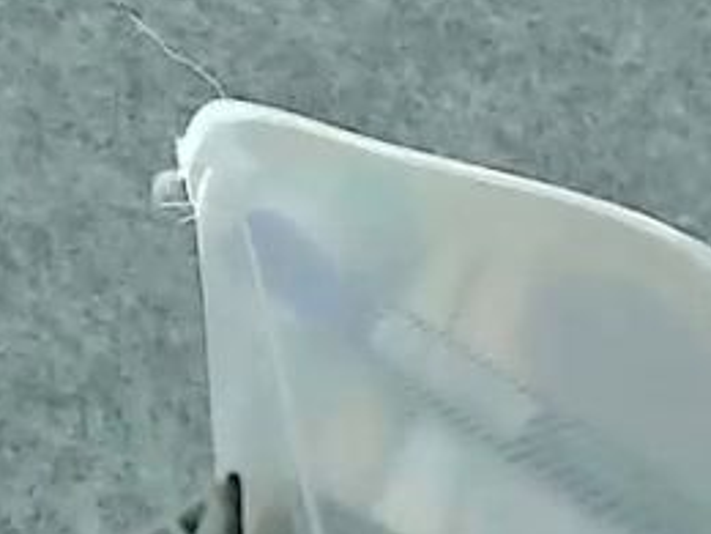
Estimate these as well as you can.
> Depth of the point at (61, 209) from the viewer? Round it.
Around 29 cm.
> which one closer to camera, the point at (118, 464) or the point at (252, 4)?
The point at (118, 464).
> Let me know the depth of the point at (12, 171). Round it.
Around 29 cm.
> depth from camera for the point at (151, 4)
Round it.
Around 31 cm.
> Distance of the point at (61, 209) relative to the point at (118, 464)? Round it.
Around 6 cm.
